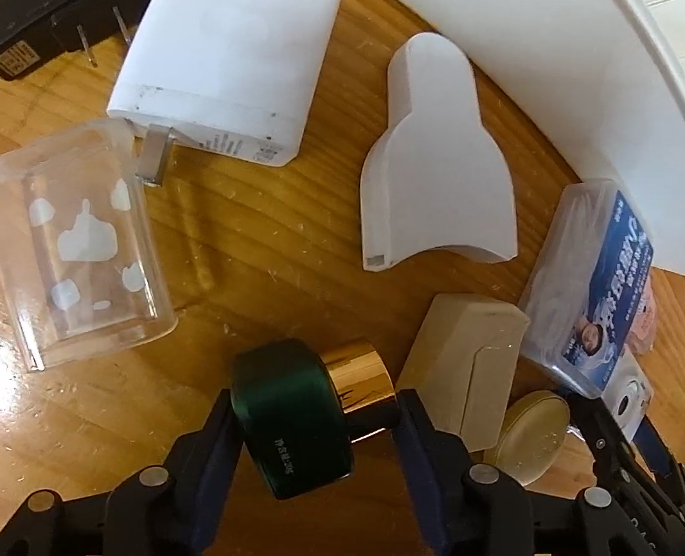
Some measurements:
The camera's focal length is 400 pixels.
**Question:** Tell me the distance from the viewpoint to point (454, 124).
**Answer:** It's roughly 12.2 cm from the lens.

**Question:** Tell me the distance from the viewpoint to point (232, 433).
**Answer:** It's roughly 9.6 cm from the lens.

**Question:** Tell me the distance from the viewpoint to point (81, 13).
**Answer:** It's roughly 7.8 cm from the lens.

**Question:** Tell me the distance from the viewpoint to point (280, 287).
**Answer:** It's roughly 12.9 cm from the lens.

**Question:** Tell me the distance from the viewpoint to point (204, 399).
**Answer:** It's roughly 12.4 cm from the lens.

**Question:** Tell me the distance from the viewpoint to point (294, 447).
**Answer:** It's roughly 9.6 cm from the lens.

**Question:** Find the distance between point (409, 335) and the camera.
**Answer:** 14.8 cm.

